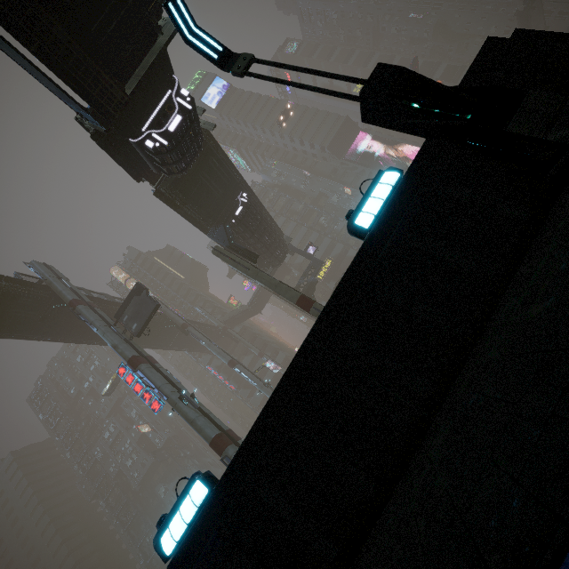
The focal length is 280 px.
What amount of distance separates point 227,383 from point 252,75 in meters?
60.1

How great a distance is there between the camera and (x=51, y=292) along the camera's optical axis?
91.9ft

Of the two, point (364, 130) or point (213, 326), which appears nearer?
point (213, 326)

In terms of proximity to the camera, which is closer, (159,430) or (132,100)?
(132,100)

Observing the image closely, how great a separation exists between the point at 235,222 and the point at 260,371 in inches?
1689

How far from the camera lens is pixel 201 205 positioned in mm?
21422

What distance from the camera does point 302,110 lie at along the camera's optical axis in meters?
69.4

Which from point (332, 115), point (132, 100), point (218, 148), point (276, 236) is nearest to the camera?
point (132, 100)

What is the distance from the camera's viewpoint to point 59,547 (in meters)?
66.2

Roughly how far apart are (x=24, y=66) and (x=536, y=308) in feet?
47.8

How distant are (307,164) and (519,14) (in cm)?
4422

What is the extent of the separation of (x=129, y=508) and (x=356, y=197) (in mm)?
84161

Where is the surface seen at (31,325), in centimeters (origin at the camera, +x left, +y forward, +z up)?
(2424, 2727, -396)

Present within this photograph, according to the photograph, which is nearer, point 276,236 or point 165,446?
point 276,236

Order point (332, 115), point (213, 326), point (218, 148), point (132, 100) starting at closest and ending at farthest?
point (132, 100) → point (218, 148) → point (213, 326) → point (332, 115)

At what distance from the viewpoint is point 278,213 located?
2633 inches

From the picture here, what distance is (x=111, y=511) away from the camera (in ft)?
201

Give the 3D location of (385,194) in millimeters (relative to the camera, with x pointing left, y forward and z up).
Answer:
(-1650, 4652, 1476)

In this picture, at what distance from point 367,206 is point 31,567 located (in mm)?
109891

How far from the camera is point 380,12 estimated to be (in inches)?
3147

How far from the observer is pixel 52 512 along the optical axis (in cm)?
6988

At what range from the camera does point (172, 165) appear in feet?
50.3

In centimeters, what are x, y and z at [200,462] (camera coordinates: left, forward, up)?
(1796, 6081, -3810)
